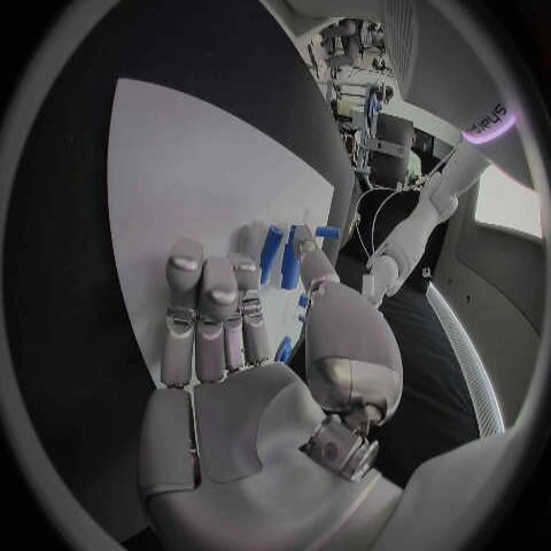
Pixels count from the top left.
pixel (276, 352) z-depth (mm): 320
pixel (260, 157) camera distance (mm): 127
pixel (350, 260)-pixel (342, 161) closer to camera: pixel (342, 161)
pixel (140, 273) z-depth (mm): 72
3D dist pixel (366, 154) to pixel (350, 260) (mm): 2066
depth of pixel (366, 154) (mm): 1001
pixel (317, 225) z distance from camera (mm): 297
